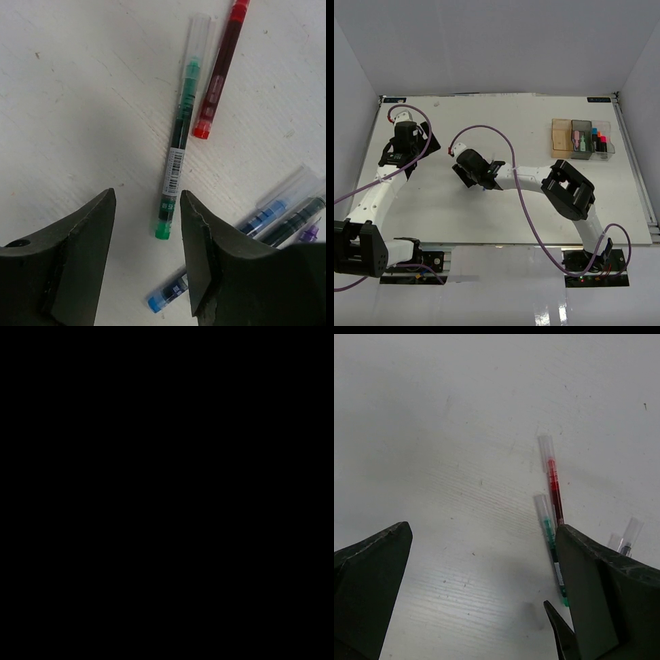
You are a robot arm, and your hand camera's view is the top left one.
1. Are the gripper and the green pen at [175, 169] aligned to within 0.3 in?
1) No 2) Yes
1) No
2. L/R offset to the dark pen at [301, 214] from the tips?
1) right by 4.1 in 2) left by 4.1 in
1) right by 4.1 in
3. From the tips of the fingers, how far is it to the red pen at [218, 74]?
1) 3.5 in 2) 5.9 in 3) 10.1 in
1) 3.5 in
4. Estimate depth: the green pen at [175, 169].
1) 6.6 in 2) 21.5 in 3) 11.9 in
1) 6.6 in
